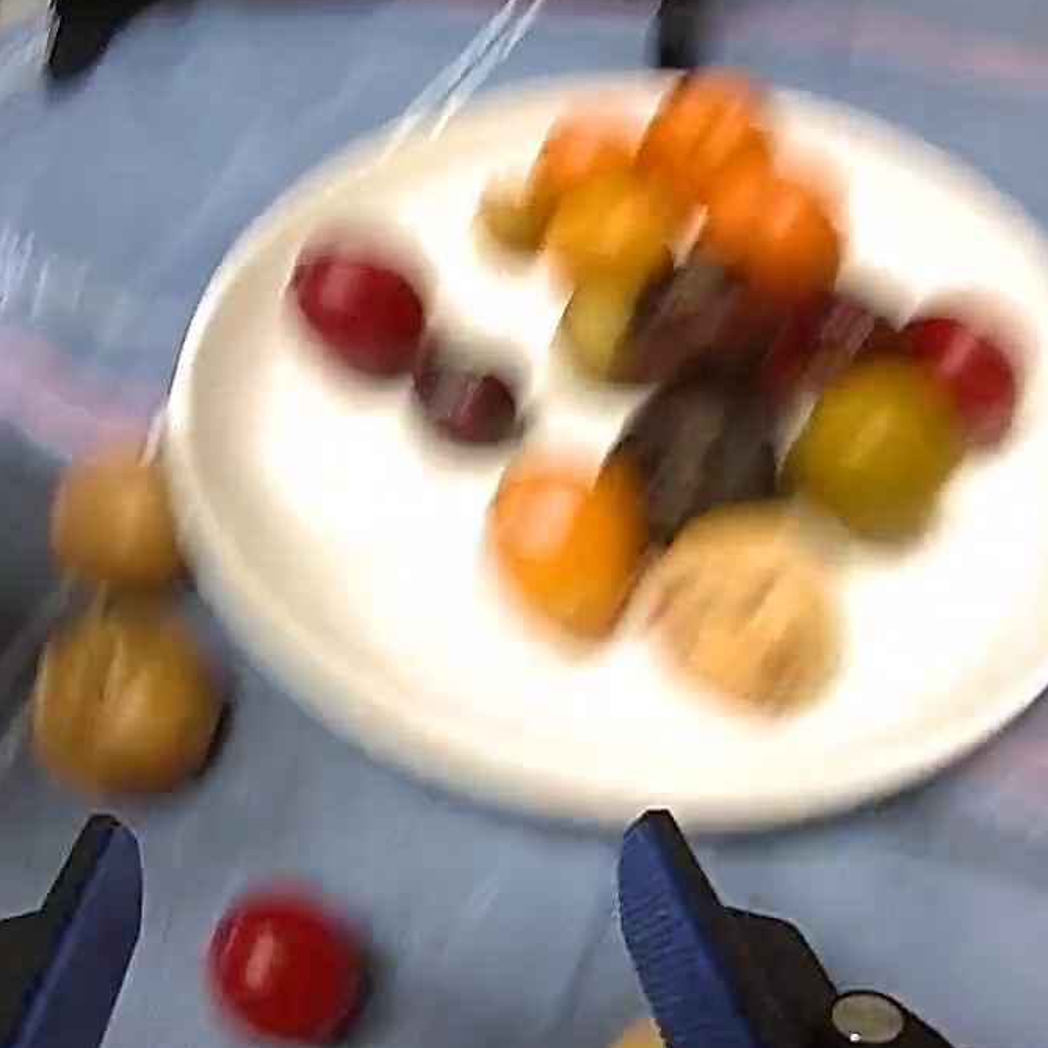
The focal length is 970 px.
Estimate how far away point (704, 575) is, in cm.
18.6
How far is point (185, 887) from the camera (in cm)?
20.8
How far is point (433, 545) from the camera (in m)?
0.24
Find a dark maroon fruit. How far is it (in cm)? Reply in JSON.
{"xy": [359, 303], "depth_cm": 24.7}
